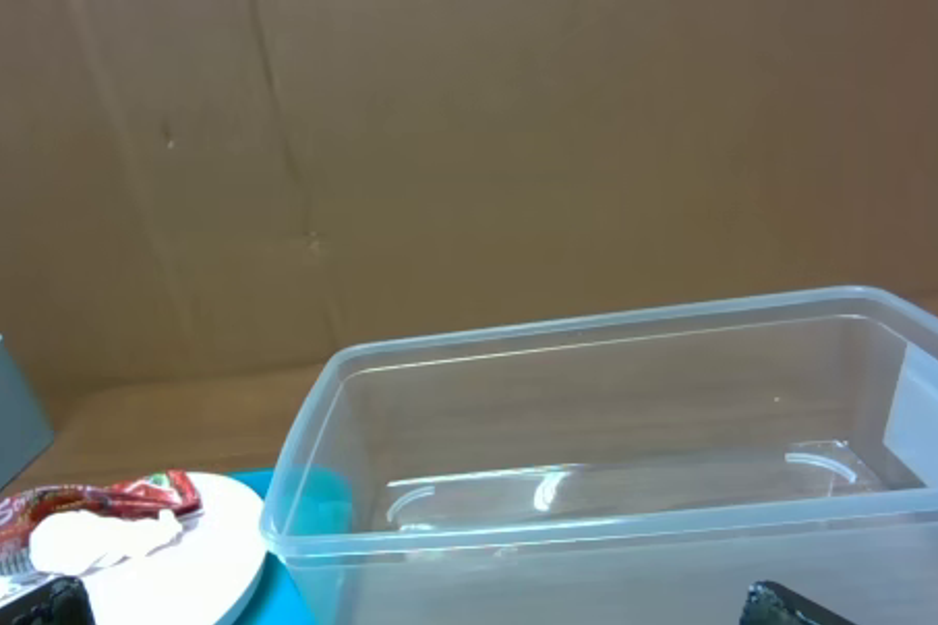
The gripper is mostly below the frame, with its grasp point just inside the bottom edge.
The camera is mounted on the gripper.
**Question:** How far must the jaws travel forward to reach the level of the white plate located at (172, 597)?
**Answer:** Estimated 214 mm.

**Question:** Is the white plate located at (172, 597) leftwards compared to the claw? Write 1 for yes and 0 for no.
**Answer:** 1

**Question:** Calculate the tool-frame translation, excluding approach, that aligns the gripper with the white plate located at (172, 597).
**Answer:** Move the gripper 135 mm to the left and 199 mm down.

